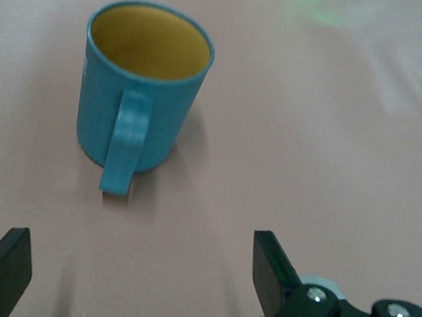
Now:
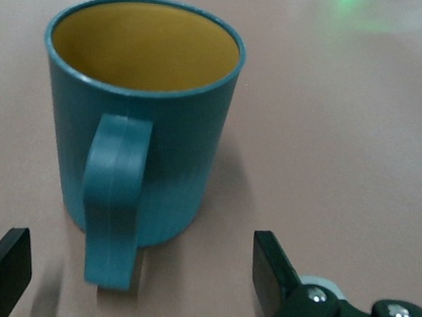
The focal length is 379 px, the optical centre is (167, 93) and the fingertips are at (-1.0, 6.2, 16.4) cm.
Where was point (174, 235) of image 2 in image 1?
[153, 166]
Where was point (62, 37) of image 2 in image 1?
[94, 29]
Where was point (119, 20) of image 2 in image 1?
[129, 17]
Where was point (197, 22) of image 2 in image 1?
[183, 26]
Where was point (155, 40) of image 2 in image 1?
[152, 33]
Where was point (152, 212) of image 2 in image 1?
[142, 151]
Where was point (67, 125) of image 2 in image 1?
[95, 93]
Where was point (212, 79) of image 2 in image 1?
[191, 73]
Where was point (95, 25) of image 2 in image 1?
[114, 20]
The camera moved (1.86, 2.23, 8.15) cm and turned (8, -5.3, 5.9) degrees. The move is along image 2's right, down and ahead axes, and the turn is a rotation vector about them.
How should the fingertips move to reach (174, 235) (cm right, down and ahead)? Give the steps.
Same point in image 1: (153, 166)
Lens distortion: small
Without the rotation = (153, 166) rotated by (-8, 5.3, -5.9) degrees = (199, 222)
Shift in x = 199 - 174 = 25 px
Pixels from centre = 199 - 167 = 32 px
Depth = (focal length · move right - pixels from centre · move ahead) / shift = (379 · 1.86 - 32 · 8.15) / 25 = (704.94 - 260.8) / 25 = 444.14 / 25 = 17.8 cm
Right of the camera = (x - centre x) · depth / focal length = (174 - 167) · 17.8 / 379 = 0.3 cm
Down from the camera = (y - centre y) · depth / focal length = (235 - 93) · 17.8 / 379 = 6.7 cm
From the fingertips = (right, down, depth) - fingertips = (0.3, 6.7, 17.8) - (-1.0, 6.2, 16.4) = (1.3, 0.5, 1.4) cm
Between the fingers? maybe
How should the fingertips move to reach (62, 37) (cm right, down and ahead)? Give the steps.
Same point in image 1: (94, 29)
Lens distortion: small
Without the rotation = (94, 29) rotated by (-8, 5.3, -5.9) degrees = (127, 89)
Shift in x = 127 - 62 = 65 px
Pixels from centre = 127 - 167 = -40 px
Depth = (focal length · move right - pixels from centre · move ahead) / shift = (379 · 1.86 - (-40) · 8.15) / 65 = (704.94 - (-326)) / 65 = 1030.94 / 65 = 15.9 cm
Right of the camera = (x - centre x) · depth / focal length = (62 - 167) · 15.9 / 379 = -4.4 cm
Down from the camera = (y - centre y) · depth / focal length = (37 - 93) · 15.9 / 379 = -2.3 cm
From the fingertips = (right, down, depth) - fingertips = (-4.4, -2.3, 15.9) - (-1.0, 6.2, 16.4) = (-3.4, -8.5, -0.5) cm
Between the fingers? no
